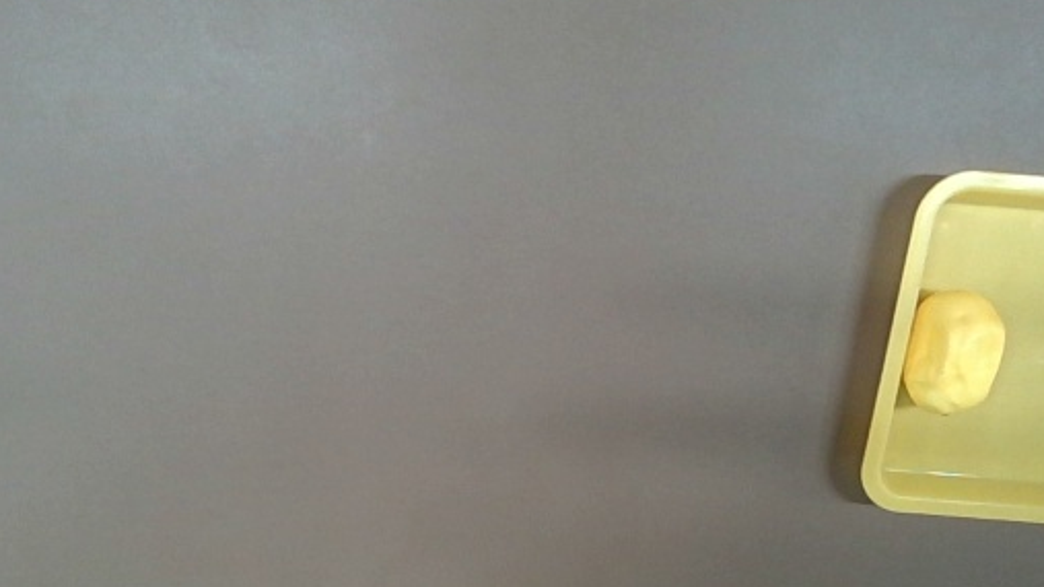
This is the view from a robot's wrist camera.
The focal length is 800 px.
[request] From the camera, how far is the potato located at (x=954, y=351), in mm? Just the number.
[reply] 566
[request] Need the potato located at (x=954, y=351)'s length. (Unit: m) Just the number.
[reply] 0.087
